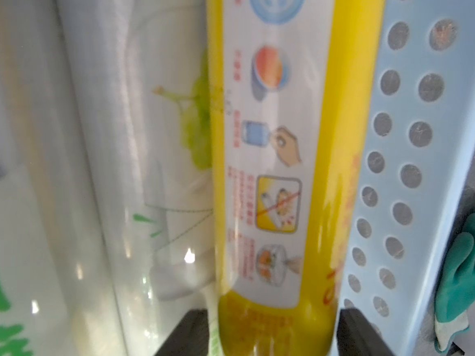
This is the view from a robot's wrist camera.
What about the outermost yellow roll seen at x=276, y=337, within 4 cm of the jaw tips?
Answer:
Yep.
